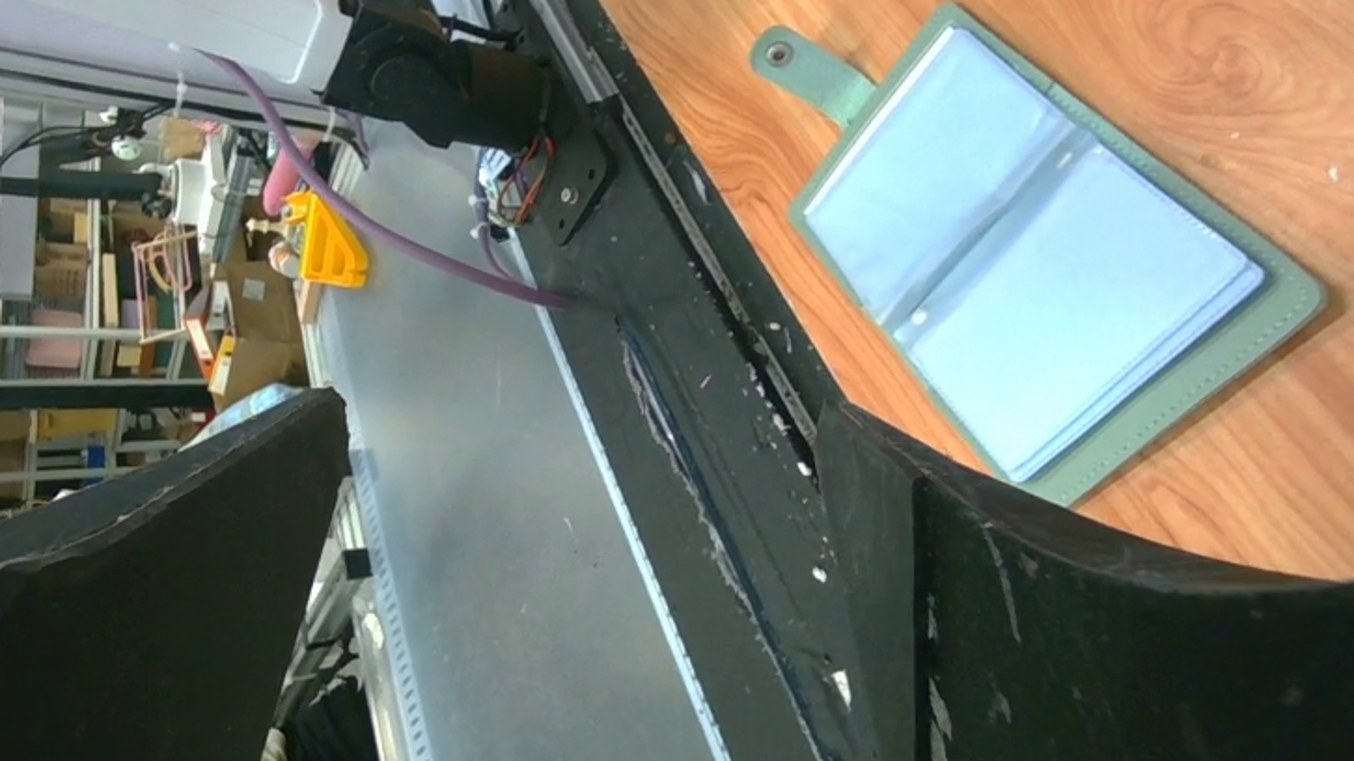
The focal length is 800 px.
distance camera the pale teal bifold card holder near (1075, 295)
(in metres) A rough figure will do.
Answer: From where the picture was taken, the pale teal bifold card holder near (1075, 295) is about 0.25 metres away.
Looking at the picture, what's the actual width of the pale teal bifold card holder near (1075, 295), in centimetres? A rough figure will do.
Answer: Measured across, the pale teal bifold card holder near (1075, 295) comes to 10 centimetres.
